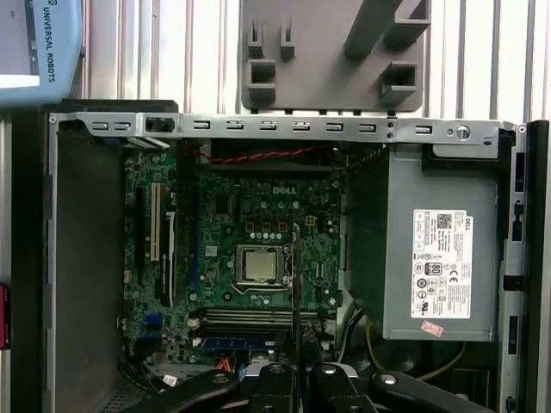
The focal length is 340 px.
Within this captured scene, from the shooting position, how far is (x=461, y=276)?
0.241m

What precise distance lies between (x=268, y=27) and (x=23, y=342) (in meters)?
0.376

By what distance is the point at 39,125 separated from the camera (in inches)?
9.00

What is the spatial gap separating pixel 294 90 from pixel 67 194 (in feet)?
0.841

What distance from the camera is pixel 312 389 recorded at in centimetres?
11.0

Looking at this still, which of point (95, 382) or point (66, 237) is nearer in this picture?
point (66, 237)

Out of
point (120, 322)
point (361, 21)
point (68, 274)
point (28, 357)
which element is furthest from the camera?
point (120, 322)

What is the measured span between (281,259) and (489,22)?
0.363 m

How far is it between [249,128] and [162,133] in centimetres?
5.8

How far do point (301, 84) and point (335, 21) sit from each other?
0.082 meters

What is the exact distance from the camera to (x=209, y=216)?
15.11 inches

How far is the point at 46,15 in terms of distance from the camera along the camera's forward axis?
1.184 ft

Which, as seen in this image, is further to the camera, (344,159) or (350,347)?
(350,347)

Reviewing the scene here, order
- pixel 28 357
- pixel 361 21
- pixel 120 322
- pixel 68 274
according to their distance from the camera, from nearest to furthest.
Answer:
1. pixel 28 357
2. pixel 68 274
3. pixel 361 21
4. pixel 120 322

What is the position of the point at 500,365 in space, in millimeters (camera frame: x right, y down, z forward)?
(156, 107, 233)

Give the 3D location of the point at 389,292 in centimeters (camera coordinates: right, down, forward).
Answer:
(8.2, 5.8, 24.2)

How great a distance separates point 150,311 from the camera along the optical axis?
1.265ft

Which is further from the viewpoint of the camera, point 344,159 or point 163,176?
point 163,176

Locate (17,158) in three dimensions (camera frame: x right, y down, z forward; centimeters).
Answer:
(-17.3, -3.5, 22.8)

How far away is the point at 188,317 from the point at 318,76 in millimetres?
306

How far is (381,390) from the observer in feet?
0.338

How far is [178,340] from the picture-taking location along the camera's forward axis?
0.384m

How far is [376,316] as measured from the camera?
260mm
